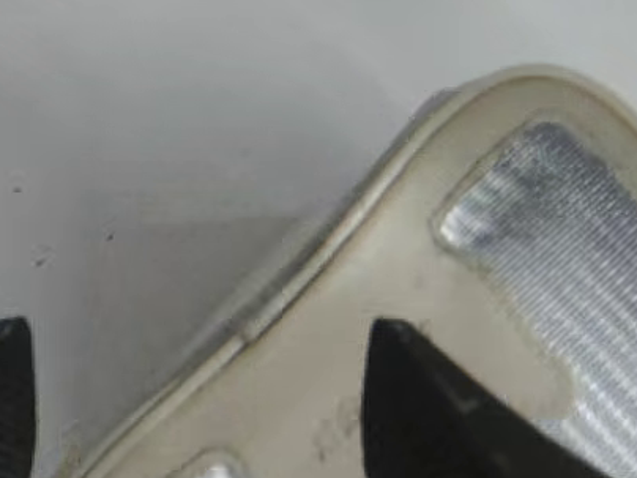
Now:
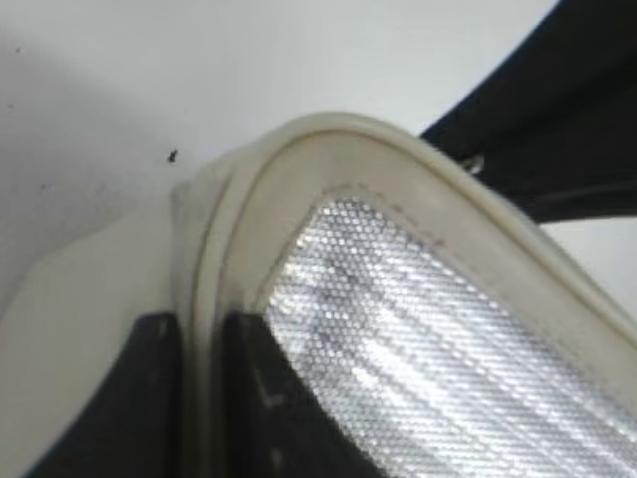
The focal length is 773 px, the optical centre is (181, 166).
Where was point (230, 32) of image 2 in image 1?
[504, 64]
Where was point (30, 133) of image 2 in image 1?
[331, 115]
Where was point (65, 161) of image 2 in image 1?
[353, 139]
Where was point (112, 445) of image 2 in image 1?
on the gripper
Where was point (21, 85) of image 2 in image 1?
[330, 81]
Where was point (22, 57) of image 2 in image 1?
[335, 62]
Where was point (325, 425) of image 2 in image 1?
on the gripper
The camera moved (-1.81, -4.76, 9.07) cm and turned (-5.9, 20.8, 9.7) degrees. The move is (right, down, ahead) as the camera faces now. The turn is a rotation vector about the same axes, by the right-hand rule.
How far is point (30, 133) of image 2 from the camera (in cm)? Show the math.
Match in image 1: (331, 115)
Lens distortion: small
With the camera's turn undone = (331, 115) rotated by (5.9, -20.8, -9.7) degrees = (31, 33)
Disparity in y = 33 − 133 = -100 px
Pixels from centre = 33 − 166 = -133 px
Depth = (focal length × move down − pixels from centre × move ahead) ÷ disparity = (773 × (-4.76) − (-133) × 9.07) ÷ (-100) = (-3679.48 − (-1206.31)) ÷ (-100) = -2473.17 ÷ (-100) = 24.7 cm
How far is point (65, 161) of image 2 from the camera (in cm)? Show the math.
Match in image 1: (353, 139)
Lens distortion: small
With the camera's turn undone = (353, 139) rotated by (5.9, -20.8, -9.7) degrees = (56, 54)
Disparity in y = 54 − 161 = -107 px
Pixels from centre = 54 − 166 = -112 px
Depth = (focal length × move down − pixels from centre × move ahead) ÷ disparity = (773 × (-4.76) − (-112) × 9.07) ÷ (-107) = (-3679.48 − (-1015.84)) ÷ (-107) = -2663.64 ÷ (-107) = 24.9 cm
